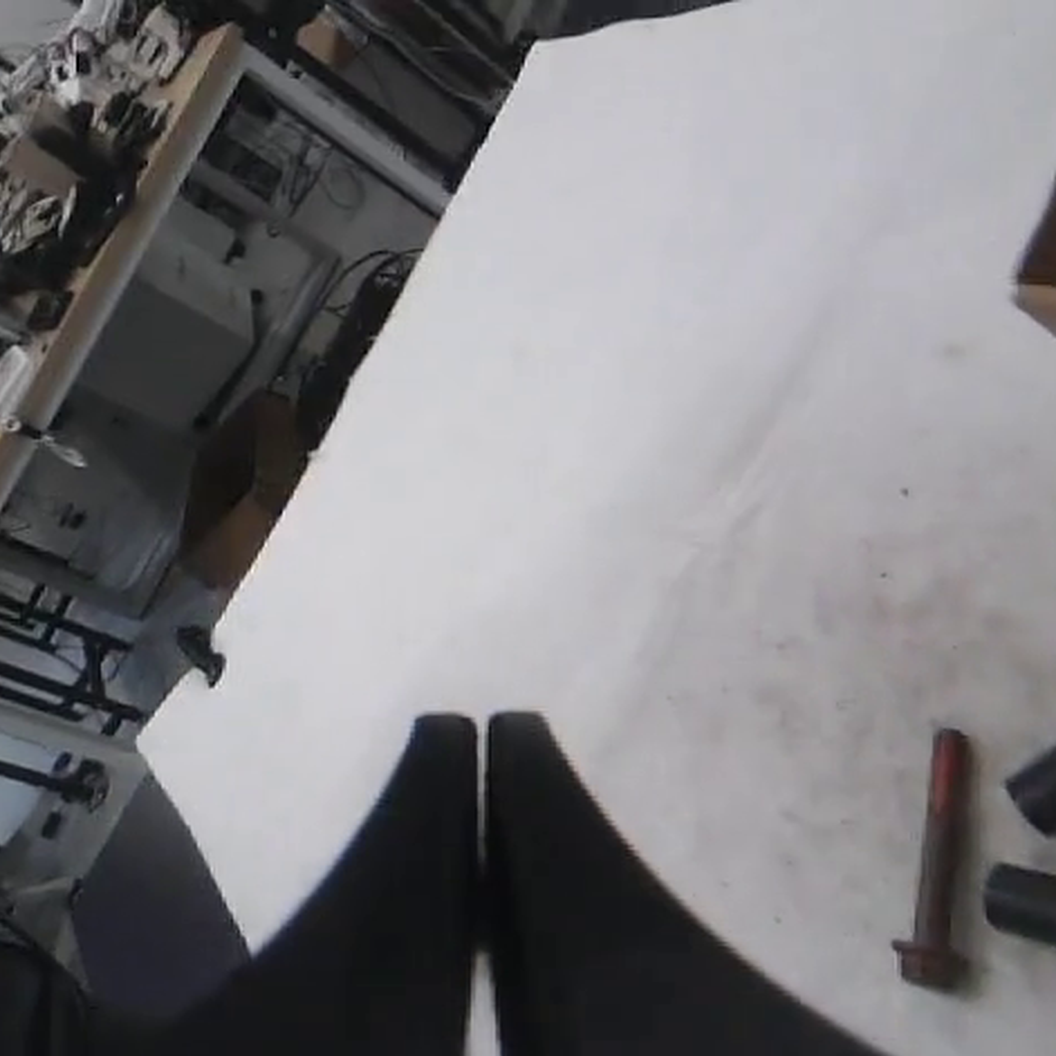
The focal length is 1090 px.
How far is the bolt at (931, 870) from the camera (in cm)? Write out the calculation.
Physical size ≈ 7.5 cm
Opposite edges: (929, 987), (935, 731)
Size in pixels = sqrt((935 - 929)^2 + (987 - 731)^2) = 256 px
Distance = focal length * physical size / size in pixels = 1090 * 7.5 / 256 = 31.9 cm
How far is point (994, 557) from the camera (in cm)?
36.0
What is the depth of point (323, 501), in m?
0.76
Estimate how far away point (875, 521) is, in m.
0.40
